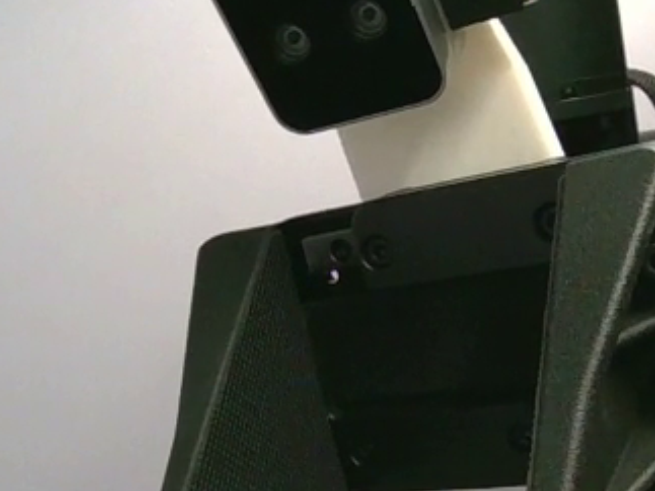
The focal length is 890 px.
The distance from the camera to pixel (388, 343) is 20 centimeters.
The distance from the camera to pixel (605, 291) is 14 centimeters.
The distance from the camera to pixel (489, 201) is 18 centimeters.
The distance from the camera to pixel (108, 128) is 81 centimeters.
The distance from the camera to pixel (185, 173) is 80 centimeters.
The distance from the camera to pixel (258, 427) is 18 centimeters.
